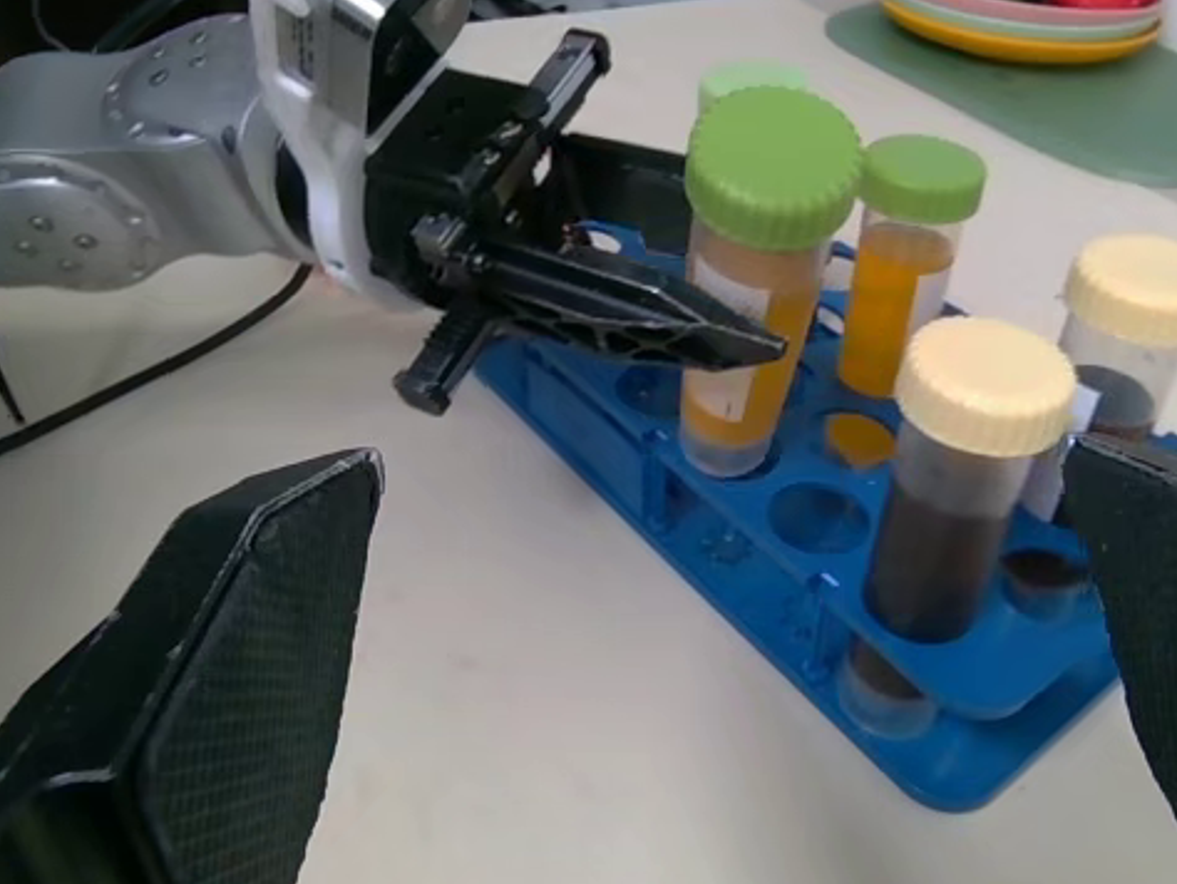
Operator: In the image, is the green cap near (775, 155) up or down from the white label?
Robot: up
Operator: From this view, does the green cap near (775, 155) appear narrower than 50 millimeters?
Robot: yes
